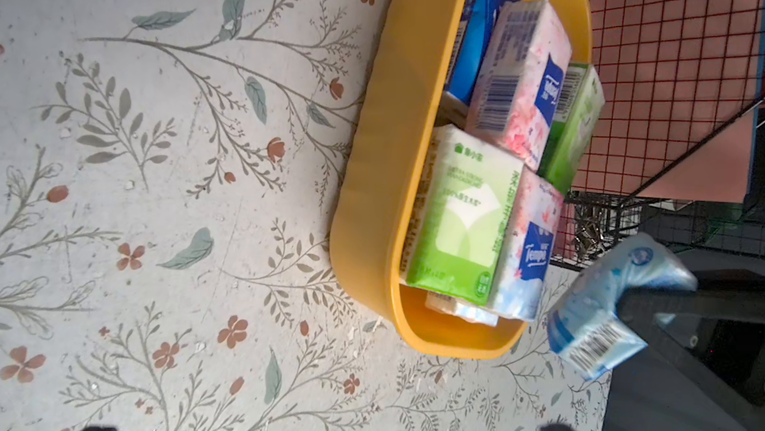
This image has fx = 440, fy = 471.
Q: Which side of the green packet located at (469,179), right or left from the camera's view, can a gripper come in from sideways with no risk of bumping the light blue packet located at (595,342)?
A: Left.
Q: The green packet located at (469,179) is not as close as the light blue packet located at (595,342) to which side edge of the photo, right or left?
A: Right.
